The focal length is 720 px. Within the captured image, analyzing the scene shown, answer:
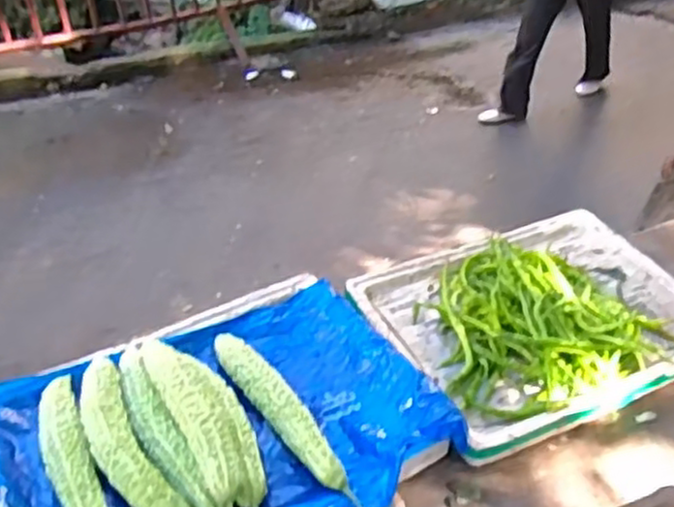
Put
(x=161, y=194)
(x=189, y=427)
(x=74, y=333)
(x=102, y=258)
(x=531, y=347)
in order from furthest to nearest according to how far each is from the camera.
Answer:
(x=161, y=194), (x=102, y=258), (x=74, y=333), (x=531, y=347), (x=189, y=427)

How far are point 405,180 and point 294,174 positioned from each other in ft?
1.439

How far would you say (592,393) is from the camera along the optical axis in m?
1.109

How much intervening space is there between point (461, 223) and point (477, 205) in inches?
4.50

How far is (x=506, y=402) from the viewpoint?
1115 millimetres

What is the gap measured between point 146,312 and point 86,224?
63.6 centimetres

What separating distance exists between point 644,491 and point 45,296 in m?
1.891

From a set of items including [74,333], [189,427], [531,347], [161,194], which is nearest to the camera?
[189,427]

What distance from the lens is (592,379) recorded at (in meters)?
1.124

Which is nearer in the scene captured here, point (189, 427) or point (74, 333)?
point (189, 427)

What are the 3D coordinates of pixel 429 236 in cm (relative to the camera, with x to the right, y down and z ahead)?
(33.7, -6.3, 258.9)

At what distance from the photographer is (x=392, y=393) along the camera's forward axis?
3.506ft

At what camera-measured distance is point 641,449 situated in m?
1.089

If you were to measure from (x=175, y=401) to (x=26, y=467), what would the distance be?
0.220m

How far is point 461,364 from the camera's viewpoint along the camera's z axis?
3.834 ft

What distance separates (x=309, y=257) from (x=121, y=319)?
0.644 metres

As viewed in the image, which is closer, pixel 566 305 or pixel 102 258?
pixel 566 305

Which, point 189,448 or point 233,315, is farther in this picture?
point 233,315

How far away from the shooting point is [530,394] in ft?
3.686

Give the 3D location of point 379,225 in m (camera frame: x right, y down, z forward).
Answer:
(0.158, -0.105, 2.669)

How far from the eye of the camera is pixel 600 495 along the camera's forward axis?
1.023m

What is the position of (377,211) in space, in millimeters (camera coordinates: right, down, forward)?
(154, -158, 2715)

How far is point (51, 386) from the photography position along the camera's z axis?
1092 mm
